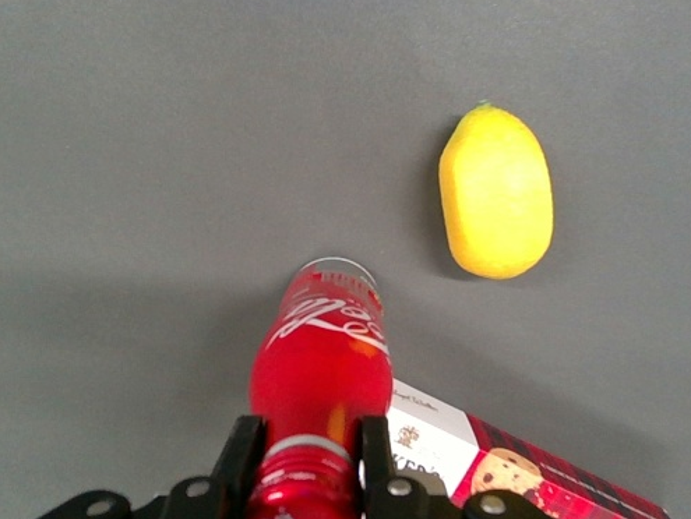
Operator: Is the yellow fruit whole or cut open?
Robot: The yellow fruit is whole.
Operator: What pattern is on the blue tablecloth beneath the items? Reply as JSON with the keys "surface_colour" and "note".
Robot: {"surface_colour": "grey", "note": "The surface is plain grey, with no blue patterned tablecloth in view."}
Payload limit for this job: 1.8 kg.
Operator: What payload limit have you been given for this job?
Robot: The payload limit for this job is 1.8 kg.
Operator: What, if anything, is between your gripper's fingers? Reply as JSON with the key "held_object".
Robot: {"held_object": "red bottle with white script lettering"}
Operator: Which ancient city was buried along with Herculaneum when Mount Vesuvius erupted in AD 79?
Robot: Pompeii was buried along with Herculaneum in that eruption.
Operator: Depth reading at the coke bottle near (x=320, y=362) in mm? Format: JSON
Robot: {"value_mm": 168}
